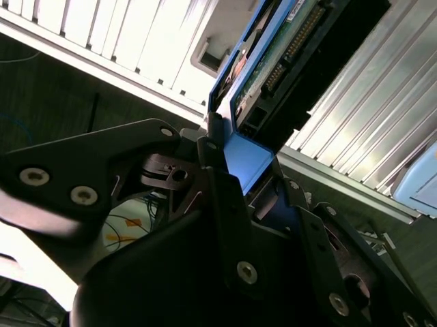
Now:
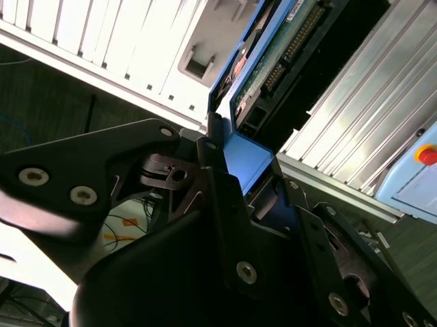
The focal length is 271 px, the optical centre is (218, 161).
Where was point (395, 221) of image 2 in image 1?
[411, 221]
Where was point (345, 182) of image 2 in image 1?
[361, 182]
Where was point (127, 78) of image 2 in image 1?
[137, 72]
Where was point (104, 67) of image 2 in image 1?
[114, 61]
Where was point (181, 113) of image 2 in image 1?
[192, 109]
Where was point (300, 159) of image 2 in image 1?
[315, 157]
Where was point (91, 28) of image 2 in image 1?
[100, 20]
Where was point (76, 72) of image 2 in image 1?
[84, 65]
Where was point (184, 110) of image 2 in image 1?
[196, 106]
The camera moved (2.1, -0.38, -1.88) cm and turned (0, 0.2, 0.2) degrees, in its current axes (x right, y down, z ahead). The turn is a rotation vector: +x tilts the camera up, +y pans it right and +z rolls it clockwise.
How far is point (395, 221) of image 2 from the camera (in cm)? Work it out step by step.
In image 1: (411, 221)
Lens distortion: small
Corrected for the turn = (411, 221) rotated by (0, -0.2, -0.2) degrees = (410, 220)
Shift in x = 410 - 395 = 15 px
Pixels from centre = 410 - 218 = 192 px
Depth = (focal length * move right - pixels from centre * move ahead) / shift = (271 * 2.1 - 192 * (-1.88)) / 15 = (569.1 - (-360.96)) / 15 = 930.06 / 15 = 62.0 cm
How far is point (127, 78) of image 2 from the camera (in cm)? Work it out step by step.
In image 1: (137, 72)
Lens distortion: small
Corrected for the turn = (137, 72) rotated by (0, -0.2, -0.2) degrees = (136, 72)
Shift in x = 136 - 127 = 9 px, too small to triangulate
Depth: about 45.7 cm
